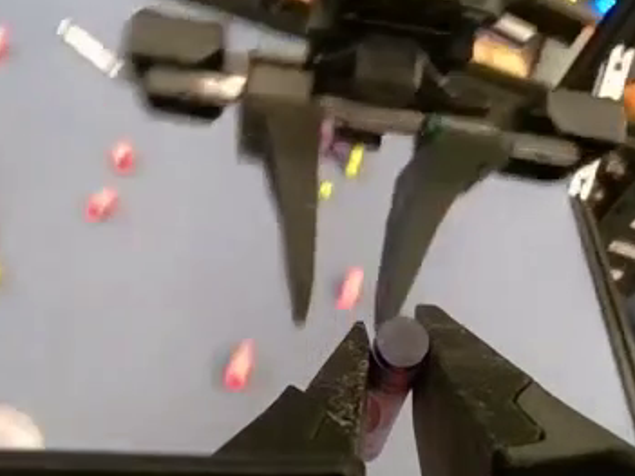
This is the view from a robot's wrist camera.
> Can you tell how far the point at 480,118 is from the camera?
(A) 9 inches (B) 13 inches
(A) 9 inches
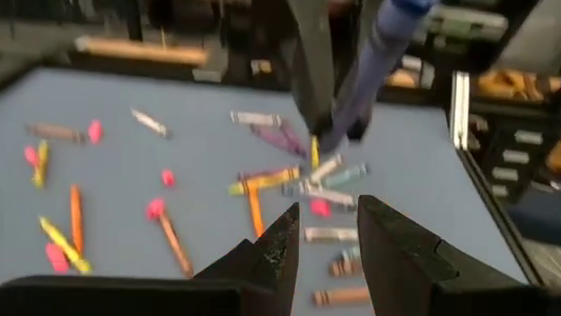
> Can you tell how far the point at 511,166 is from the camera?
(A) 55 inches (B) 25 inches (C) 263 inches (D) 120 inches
(B) 25 inches
